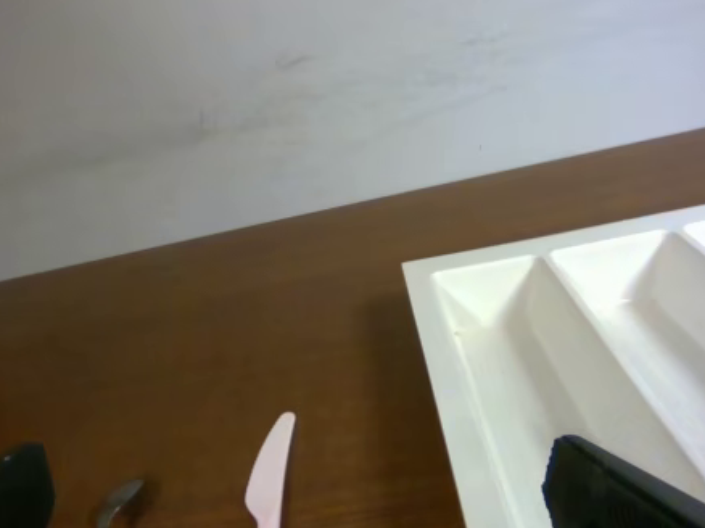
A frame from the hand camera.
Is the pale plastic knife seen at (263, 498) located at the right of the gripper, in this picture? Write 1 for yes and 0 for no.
0
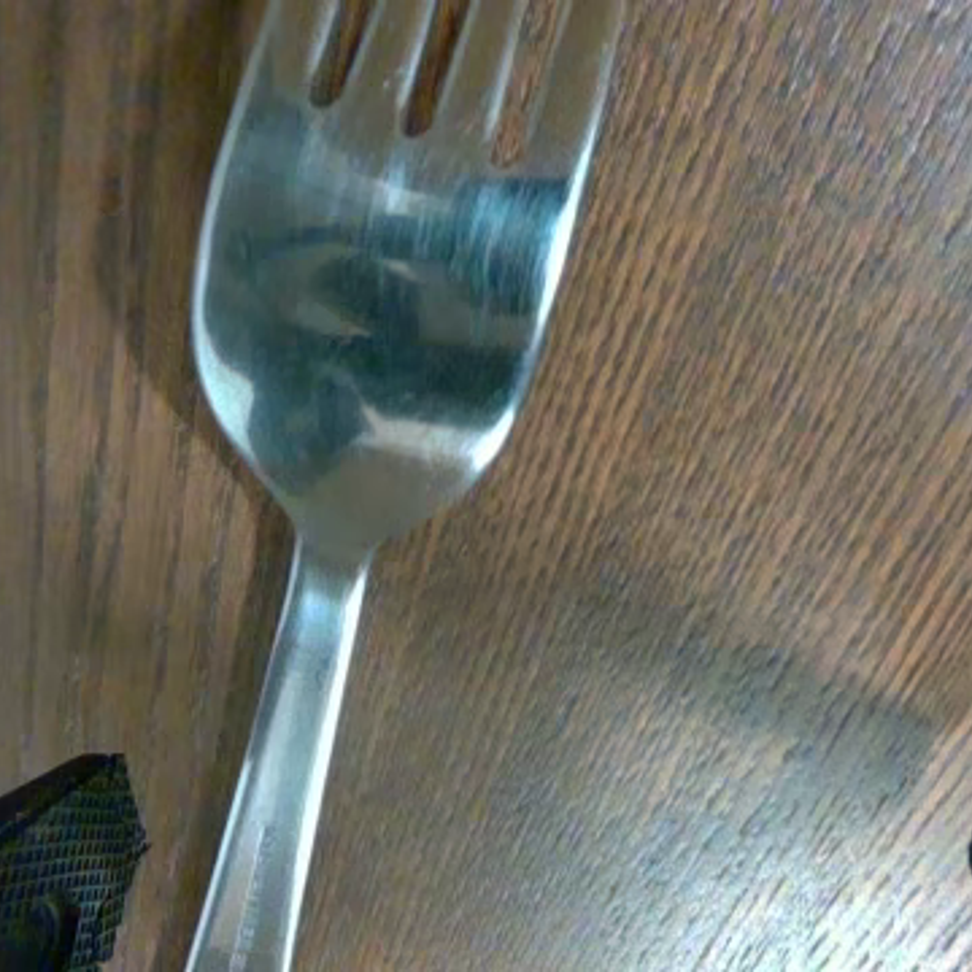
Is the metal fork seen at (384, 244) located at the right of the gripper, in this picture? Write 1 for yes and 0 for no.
0
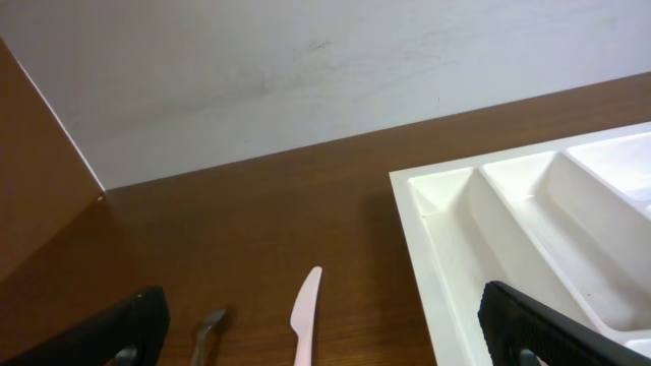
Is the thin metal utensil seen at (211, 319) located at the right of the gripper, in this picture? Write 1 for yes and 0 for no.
0
